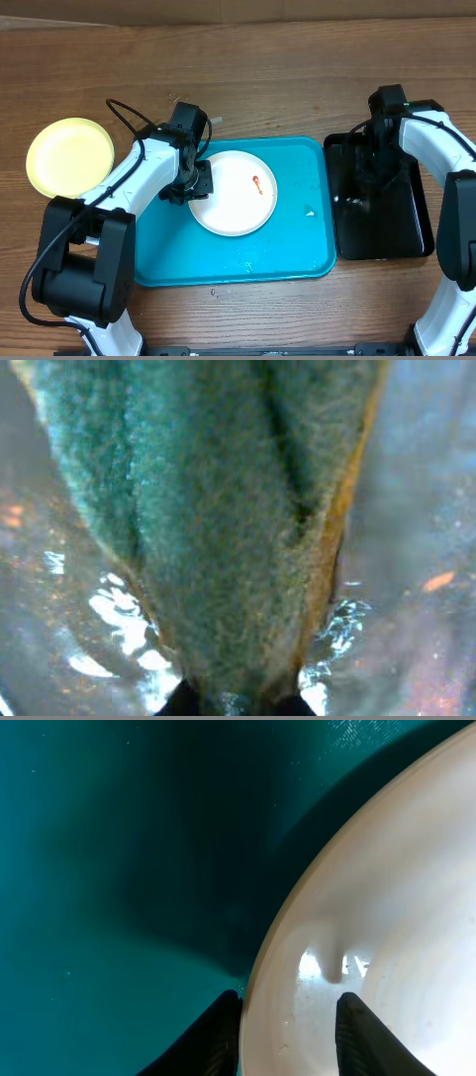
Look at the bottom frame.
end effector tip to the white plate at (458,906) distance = 57 millimeters
